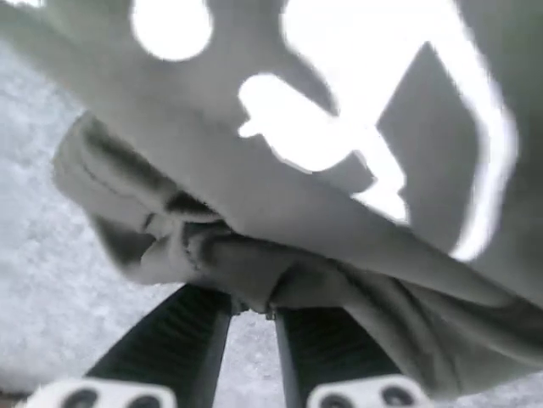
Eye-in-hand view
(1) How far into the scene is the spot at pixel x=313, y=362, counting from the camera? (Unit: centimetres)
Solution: 8.7 cm.
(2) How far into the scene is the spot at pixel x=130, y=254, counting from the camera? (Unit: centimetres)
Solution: 11.7 cm.
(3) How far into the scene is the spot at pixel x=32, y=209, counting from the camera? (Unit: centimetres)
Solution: 12.1 cm.
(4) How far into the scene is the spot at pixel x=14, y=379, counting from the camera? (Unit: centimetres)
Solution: 21.2 cm.
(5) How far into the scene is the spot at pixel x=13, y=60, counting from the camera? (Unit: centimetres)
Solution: 9.1 cm.
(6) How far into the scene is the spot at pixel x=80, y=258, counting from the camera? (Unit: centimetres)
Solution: 13.3 cm.
